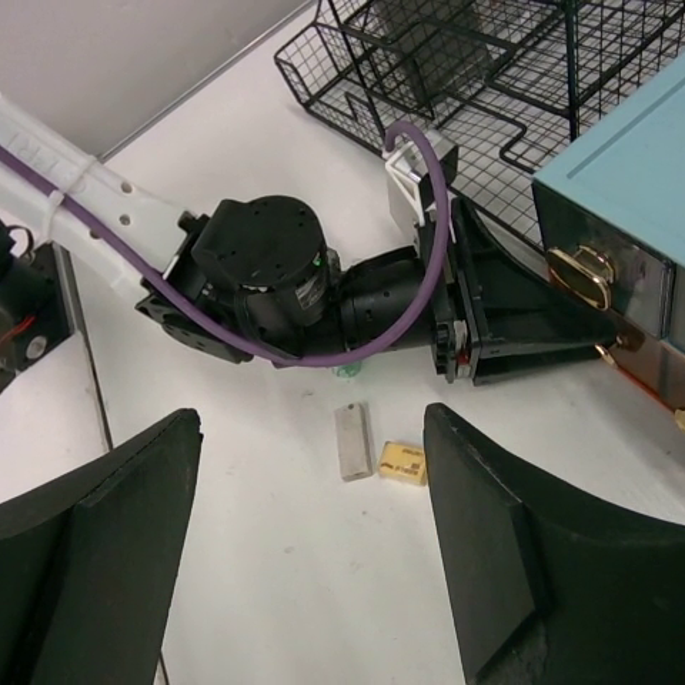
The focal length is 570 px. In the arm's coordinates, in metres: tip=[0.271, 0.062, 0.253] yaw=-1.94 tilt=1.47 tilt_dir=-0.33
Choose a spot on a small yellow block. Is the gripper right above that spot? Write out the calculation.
Small yellow block: at (403, 463)
Where the gripper would land: (474, 586)
Offset right in the image ≈ -0.034 m
Offset up in the image ≈ 0.078 m
Image right, in the arm's axes = (cos(yaw), sin(yaw)) = (cos(-1.94), sin(-1.94)) = (-0.361, -0.933)
Image up, in the arm's axes = (-sin(yaw), cos(yaw)) = (0.933, -0.361)
Move = offset right × image right + offset up × image up = -0.034 × (-0.361, -0.933) + 0.078 × (0.933, -0.361) = (0.085, 0.004) m
New position = tip + move = (0.271, 0.062) + (0.085, 0.004) = (0.356, 0.066) m
Length of the move = √(0.085² + 0.004²) = 0.085 m
Lined up (within 0.02 m)? 0.085 ≥ 0.02, so no
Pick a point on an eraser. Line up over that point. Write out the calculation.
Eraser: at (351, 428)
Where the gripper would land: (474, 586)
Offset right in the image ≈ -0.072 m
Offset up in the image ≈ 0.111 m
Image right, in the arm's axes = (cos(yaw), sin(yaw)) = (cos(-1.94), sin(-1.94)) = (-0.361, -0.933)
Image up, in the arm's axes = (-sin(yaw), cos(yaw)) = (0.933, -0.361)
Move = offset right × image right + offset up × image up = -0.072 × (-0.361, -0.933) + 0.111 × (0.933, -0.361) = (0.130, 0.027) m
New position = tip + move = (0.271, 0.062) + (0.130, 0.027) = (0.401, 0.089) m
Length of the move = √(0.130² + 0.027²) = 0.133 m
Lined up before moving (within 0.02 m)? 0.133 ≥ 0.02, so no
